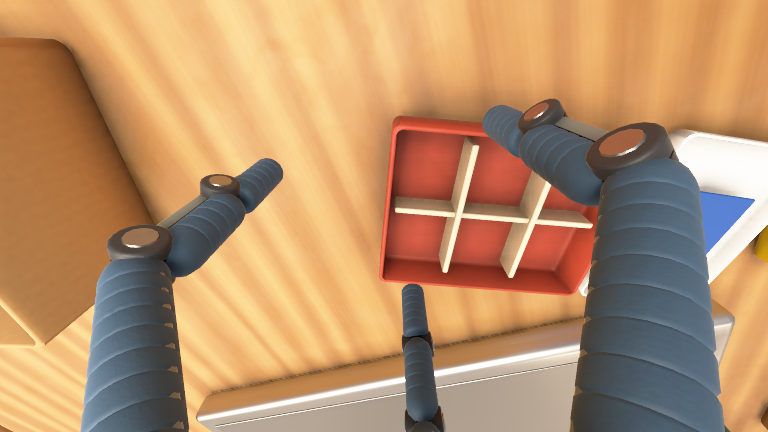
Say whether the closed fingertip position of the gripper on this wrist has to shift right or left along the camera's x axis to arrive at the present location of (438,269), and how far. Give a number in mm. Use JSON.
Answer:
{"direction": "right", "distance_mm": 60}

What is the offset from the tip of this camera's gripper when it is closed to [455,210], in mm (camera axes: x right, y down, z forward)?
(67, 1, 109)

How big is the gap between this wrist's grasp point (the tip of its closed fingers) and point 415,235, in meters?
0.16

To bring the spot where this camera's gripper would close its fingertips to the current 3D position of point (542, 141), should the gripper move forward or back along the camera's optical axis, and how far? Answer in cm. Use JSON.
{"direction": "back", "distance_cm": 7.8}

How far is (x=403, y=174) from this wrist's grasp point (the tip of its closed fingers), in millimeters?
125

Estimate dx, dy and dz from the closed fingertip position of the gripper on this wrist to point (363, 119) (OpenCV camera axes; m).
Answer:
(-0.024, -0.085, 0.098)

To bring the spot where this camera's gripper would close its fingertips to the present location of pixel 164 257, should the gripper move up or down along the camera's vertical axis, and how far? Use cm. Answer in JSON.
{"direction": "down", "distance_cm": 1.9}

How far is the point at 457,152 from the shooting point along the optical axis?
27.3cm

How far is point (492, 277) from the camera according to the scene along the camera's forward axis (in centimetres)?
32.3

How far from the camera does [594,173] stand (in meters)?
0.07

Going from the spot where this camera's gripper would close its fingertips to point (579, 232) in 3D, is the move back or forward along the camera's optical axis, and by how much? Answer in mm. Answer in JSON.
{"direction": "forward", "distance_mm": 139}

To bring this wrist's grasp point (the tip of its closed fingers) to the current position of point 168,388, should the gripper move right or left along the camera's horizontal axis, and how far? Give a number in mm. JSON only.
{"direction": "left", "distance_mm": 49}

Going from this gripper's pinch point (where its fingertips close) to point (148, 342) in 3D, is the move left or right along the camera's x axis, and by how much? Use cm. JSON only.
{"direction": "left", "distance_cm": 5.6}

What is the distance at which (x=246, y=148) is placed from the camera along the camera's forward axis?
0.28 meters

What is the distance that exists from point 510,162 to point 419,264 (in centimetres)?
15.0

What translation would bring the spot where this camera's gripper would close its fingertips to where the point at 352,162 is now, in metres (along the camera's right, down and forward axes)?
(-0.037, -0.048, 0.119)

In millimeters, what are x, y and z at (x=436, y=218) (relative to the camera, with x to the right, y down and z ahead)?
(59, 3, 311)

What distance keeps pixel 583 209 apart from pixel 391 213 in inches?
8.16

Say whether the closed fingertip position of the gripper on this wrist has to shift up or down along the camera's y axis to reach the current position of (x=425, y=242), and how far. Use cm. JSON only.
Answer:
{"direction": "down", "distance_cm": 3.8}

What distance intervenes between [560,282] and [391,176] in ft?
0.80
